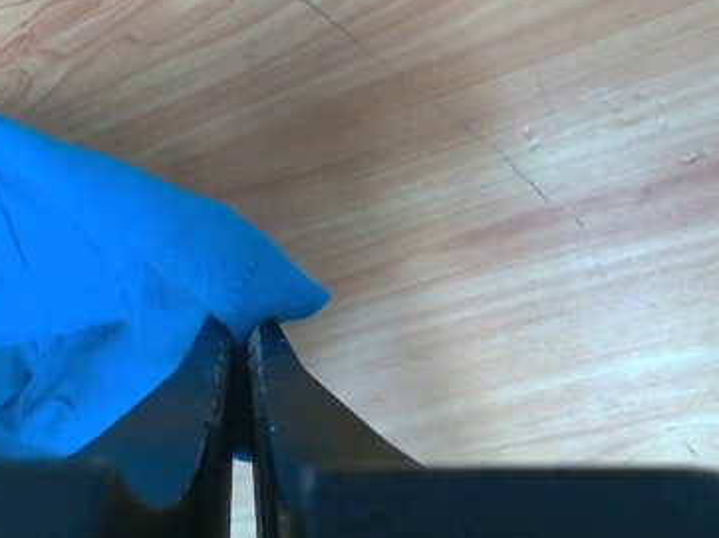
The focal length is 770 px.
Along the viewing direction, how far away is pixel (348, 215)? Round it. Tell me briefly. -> 0.25 metres or so.
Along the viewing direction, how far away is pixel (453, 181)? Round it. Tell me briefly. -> 0.24 metres or so.
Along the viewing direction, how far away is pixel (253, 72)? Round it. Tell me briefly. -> 0.24 metres or so.
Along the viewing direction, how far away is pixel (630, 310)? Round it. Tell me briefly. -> 0.24 metres or so.
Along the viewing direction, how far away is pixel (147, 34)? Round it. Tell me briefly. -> 0.25 metres or so.
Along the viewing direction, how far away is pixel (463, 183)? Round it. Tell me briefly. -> 0.24 metres or so.
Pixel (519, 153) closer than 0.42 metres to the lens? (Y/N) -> Y
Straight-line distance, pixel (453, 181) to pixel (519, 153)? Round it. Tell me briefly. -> Roughly 0.02 metres.
